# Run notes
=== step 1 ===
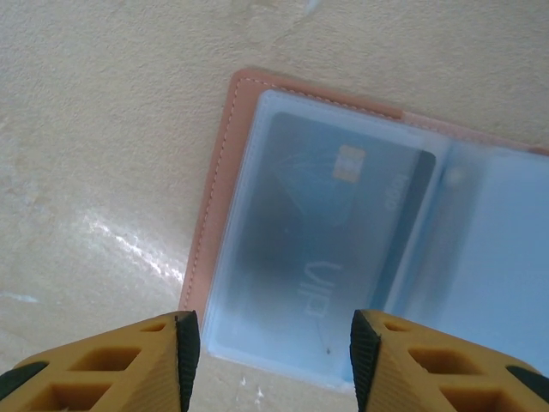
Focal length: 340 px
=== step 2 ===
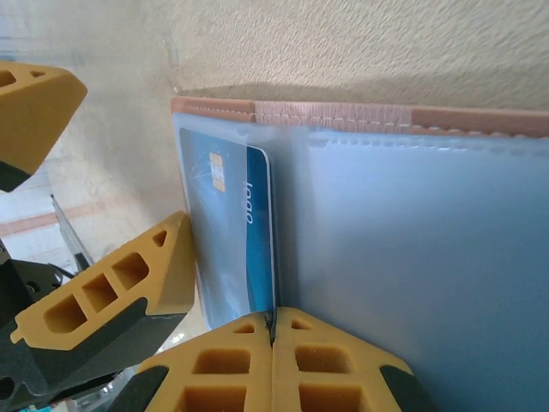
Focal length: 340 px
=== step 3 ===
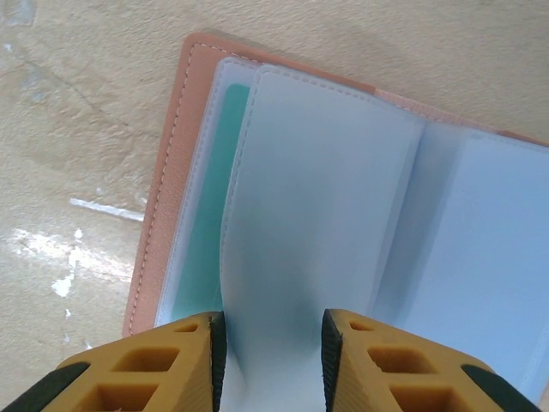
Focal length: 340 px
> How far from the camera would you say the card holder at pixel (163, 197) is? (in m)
The camera is separated from the card holder at pixel (163, 197) by 0.110 m.
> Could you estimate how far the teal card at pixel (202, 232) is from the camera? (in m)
The depth of the teal card at pixel (202, 232) is 0.109 m.
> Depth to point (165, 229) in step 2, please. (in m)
From where the picture was taken, point (165, 229) in step 2 is about 0.125 m away.
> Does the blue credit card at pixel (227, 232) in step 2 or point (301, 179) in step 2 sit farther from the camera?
Of the blue credit card at pixel (227, 232) in step 2 and point (301, 179) in step 2, the more remote from the camera is the blue credit card at pixel (227, 232) in step 2.
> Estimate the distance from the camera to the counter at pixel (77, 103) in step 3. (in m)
Measured from the camera, the counter at pixel (77, 103) in step 3 is 0.103 m away.
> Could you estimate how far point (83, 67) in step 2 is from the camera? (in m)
The camera is separated from point (83, 67) in step 2 by 0.228 m.
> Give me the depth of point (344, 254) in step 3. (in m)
Looking through the camera, point (344, 254) in step 3 is about 0.104 m away.
